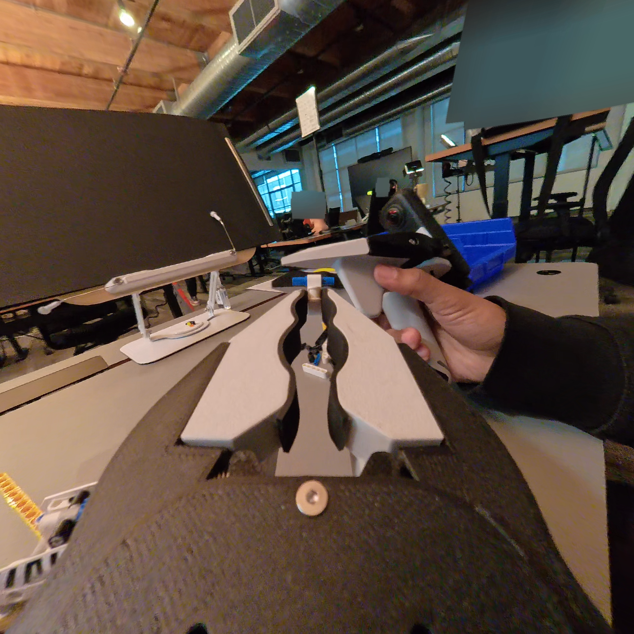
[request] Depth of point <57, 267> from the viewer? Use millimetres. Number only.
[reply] 361
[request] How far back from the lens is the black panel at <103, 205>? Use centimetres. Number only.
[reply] 41.2
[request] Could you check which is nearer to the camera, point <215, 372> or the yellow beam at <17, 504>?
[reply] point <215, 372>
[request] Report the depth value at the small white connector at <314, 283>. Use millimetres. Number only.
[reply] 144
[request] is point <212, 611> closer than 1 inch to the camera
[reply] No.
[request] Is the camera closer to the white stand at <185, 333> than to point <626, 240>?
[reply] Yes.
